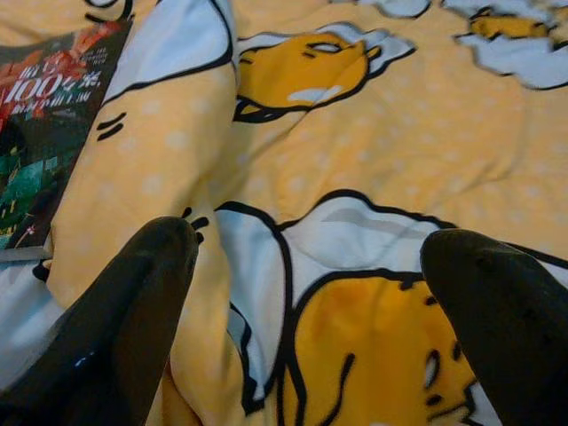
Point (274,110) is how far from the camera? About 0.267m from the camera.
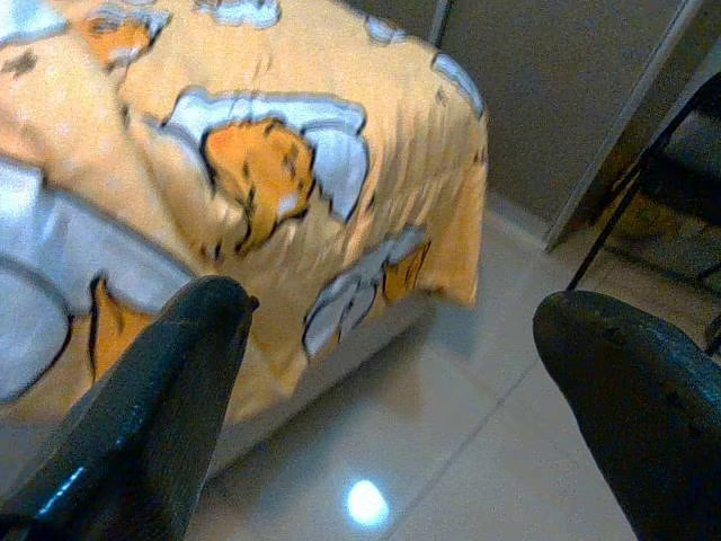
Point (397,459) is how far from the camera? About 0.833m from the camera.
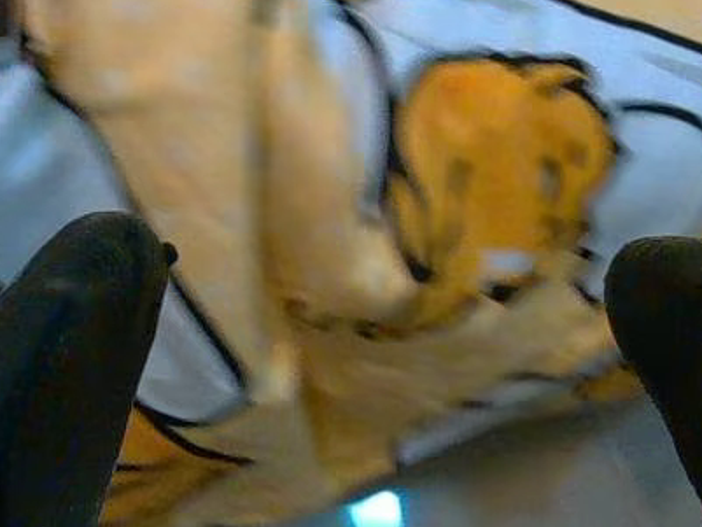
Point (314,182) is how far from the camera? About 0.261m from the camera.
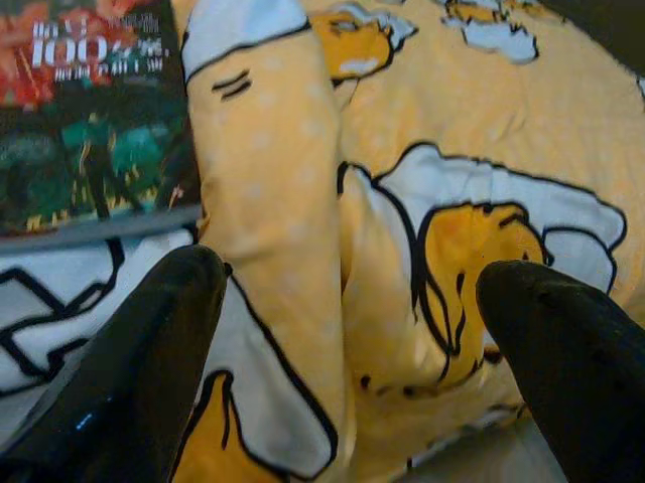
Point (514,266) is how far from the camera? About 0.093m from the camera.
